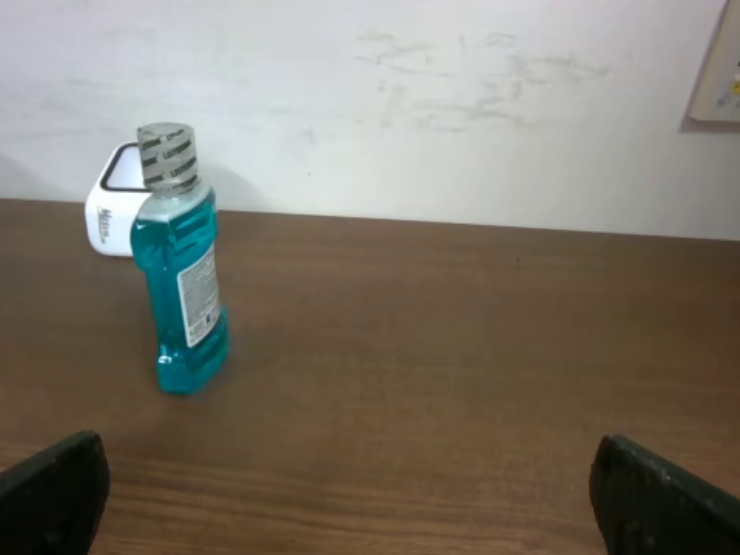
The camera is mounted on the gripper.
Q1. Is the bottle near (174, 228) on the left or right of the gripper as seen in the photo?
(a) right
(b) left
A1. (b) left

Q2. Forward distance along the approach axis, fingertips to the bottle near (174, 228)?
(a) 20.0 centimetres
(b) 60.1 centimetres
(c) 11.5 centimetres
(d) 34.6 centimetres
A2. (a) 20.0 centimetres

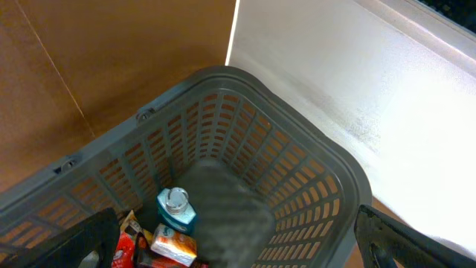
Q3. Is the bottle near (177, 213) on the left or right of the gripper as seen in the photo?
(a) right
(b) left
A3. (b) left

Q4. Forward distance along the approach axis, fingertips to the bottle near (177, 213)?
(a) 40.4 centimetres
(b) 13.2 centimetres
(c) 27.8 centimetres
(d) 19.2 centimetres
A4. (d) 19.2 centimetres

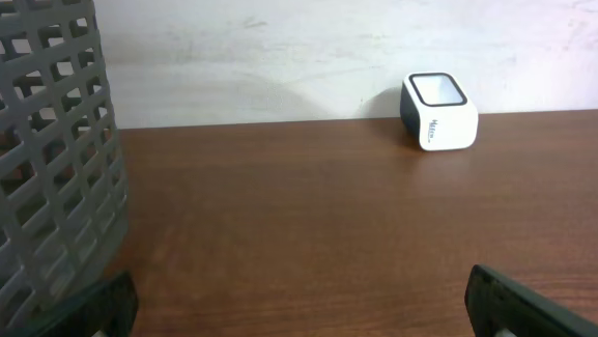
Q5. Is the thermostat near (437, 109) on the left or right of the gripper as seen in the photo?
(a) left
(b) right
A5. (b) right

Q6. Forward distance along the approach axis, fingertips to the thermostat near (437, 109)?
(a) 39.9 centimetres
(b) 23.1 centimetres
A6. (a) 39.9 centimetres

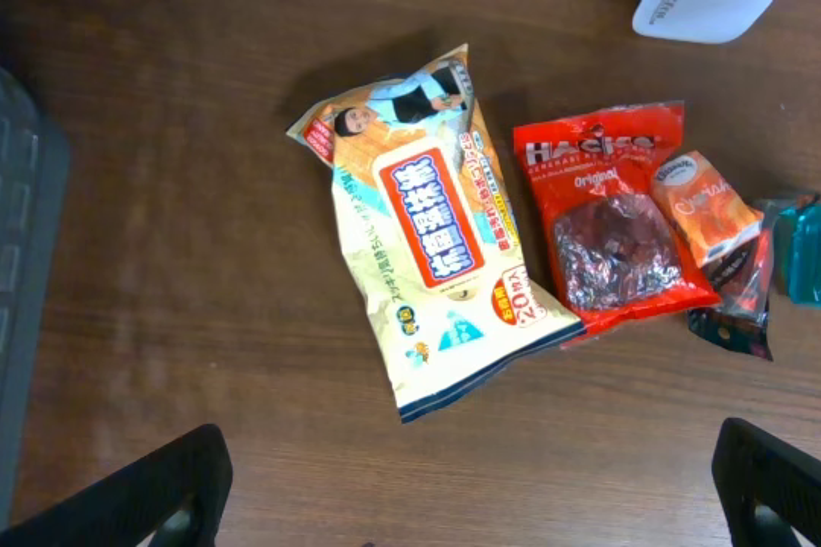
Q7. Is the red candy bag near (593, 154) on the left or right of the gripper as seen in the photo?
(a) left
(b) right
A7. (b) right

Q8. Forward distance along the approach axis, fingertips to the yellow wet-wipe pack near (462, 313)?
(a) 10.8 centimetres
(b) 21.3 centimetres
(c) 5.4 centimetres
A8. (b) 21.3 centimetres

